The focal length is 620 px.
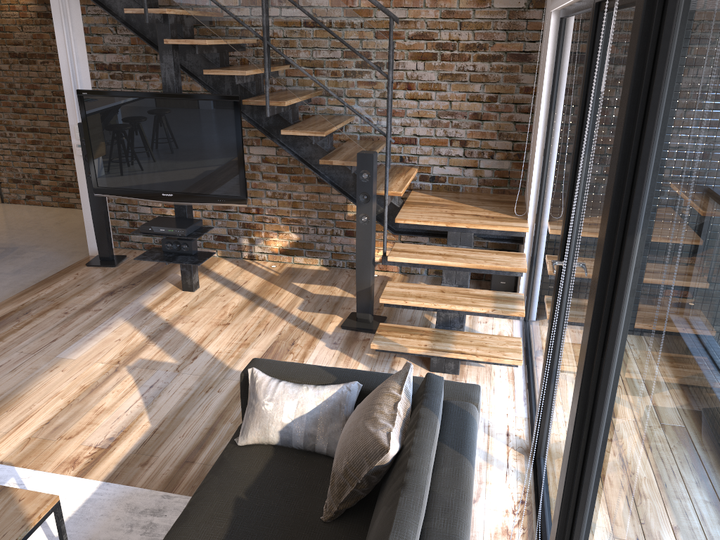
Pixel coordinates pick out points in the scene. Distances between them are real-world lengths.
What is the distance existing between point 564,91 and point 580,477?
2198 mm

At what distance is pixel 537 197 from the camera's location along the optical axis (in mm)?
4163

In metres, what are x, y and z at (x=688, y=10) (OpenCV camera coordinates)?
(0.64, -0.52, 1.22)

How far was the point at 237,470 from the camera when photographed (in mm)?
2325

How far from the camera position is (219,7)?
3.88 metres

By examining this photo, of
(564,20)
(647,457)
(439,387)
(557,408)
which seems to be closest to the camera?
(647,457)

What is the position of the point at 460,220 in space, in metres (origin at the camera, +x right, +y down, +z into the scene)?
(0.67, -0.40, 4.20)

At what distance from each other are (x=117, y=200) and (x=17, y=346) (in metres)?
2.01

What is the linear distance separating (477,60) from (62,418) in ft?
11.9

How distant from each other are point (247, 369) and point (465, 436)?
934mm

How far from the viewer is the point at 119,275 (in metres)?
5.20

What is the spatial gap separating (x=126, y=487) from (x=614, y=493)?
2.15 metres

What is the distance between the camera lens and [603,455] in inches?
63.4

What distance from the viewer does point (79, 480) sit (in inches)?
111

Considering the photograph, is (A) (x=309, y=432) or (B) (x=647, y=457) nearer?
(B) (x=647, y=457)

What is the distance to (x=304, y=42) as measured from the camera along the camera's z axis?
387cm

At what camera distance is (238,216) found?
5.46 meters

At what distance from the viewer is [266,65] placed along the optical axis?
3921 mm

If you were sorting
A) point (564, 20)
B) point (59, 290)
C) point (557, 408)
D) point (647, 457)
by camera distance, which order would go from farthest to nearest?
1. point (59, 290)
2. point (564, 20)
3. point (557, 408)
4. point (647, 457)

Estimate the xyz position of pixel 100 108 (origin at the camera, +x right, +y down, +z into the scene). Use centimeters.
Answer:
(-180, -119, 433)

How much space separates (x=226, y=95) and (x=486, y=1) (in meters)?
1.97

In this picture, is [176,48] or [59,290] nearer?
[176,48]

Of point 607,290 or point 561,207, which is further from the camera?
point 561,207
